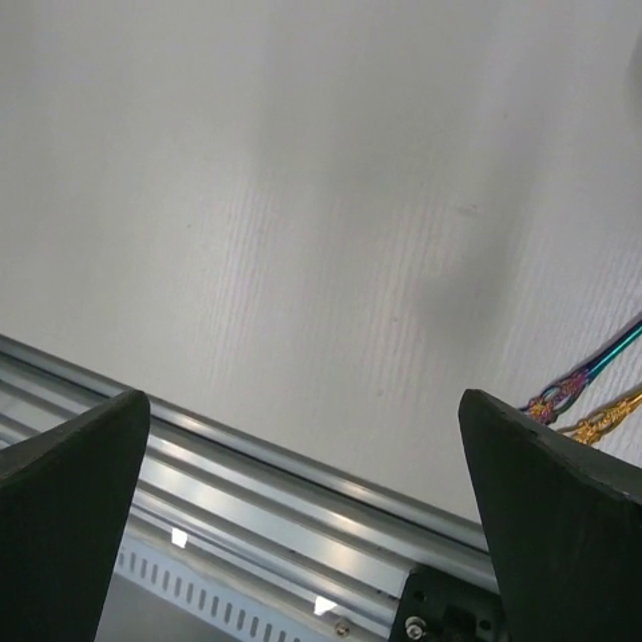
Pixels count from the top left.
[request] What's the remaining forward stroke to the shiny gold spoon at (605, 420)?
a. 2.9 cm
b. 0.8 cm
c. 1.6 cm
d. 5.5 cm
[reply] d.
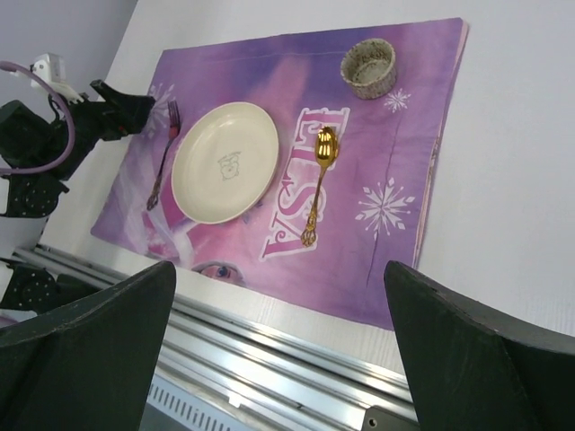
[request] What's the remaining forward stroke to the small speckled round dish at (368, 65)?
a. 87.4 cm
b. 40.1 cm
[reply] b.
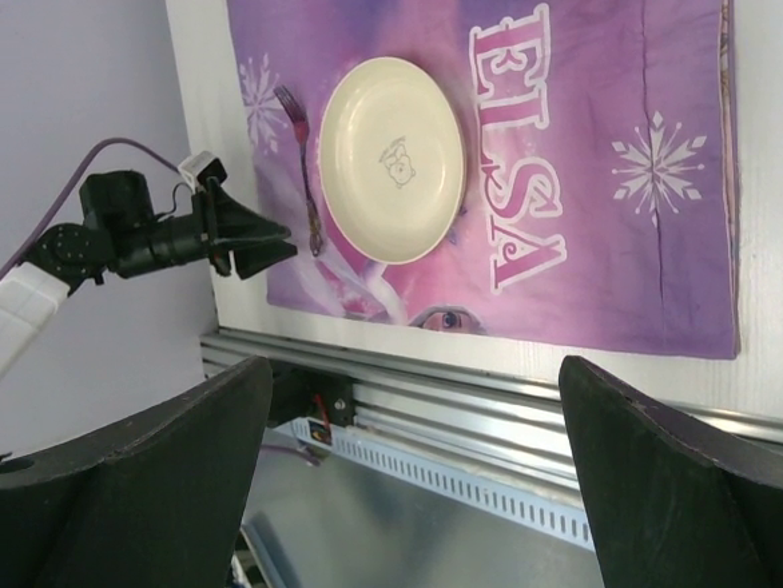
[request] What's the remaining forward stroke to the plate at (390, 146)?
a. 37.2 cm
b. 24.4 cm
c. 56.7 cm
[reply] a.
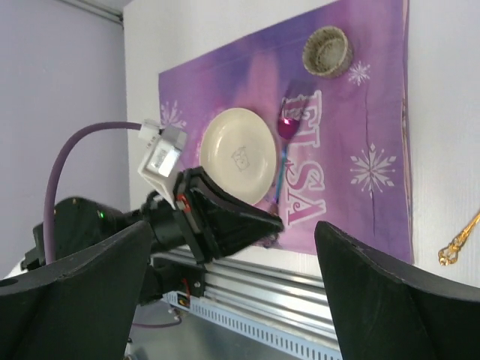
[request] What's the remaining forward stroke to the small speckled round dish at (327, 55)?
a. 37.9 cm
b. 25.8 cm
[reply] a.
